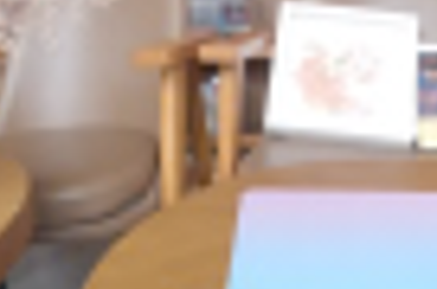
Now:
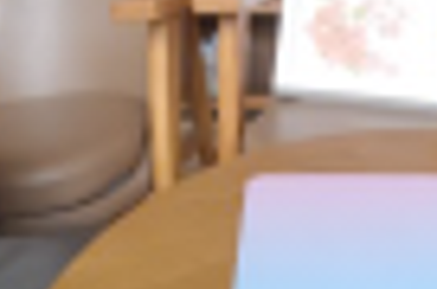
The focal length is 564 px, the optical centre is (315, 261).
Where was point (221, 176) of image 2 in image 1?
[218, 193]
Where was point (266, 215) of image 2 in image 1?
[255, 220]
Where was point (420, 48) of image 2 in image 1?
[391, 92]
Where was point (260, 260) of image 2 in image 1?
[250, 243]
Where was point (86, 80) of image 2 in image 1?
[102, 115]
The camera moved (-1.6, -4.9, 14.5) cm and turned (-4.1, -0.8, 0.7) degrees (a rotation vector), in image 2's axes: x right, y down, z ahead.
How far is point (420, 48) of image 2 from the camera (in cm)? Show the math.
Match in image 1: (391, 92)
Lens distortion: too large to triangulate
Depth ≈ 88.1 cm
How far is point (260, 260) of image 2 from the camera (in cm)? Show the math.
Match in image 1: (250, 243)
Lens distortion: small
Corrected for the turn = (250, 243) rotated by (4.1, 0.8, -0.7) degrees = (257, 203)
Parallax in y = 203 − 260 = -57 px
Pixels from centre = 203 − 261 = -58 px
Depth = (focal length × move down − pixels from centre × move ahead) / parallax = (564 × (-4.9) − (-58) × 14.5) / (-57) = (-2763.6 − (-841)) / (-57) = -1922.6 / (-57) = 33.7 cm
